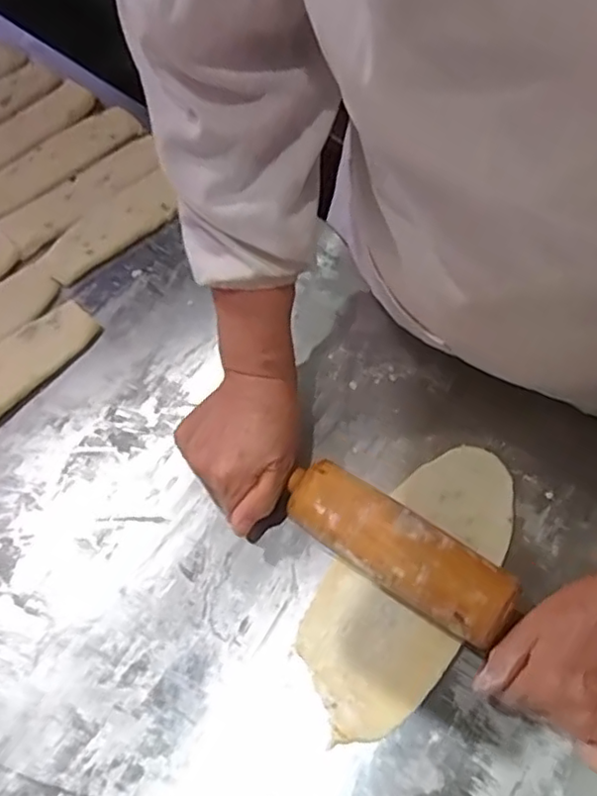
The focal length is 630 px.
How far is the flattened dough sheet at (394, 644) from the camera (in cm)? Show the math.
Edge pixels: (499, 460), (324, 709)
Actual size: about 22.8 cm
Apparent size = sqrt((499 - 324)^2 + (709 - 460)^2) = 304 px
Distance = focal length * actual size / apparent size = 630 * 22.8 / 304 = 47.2 cm
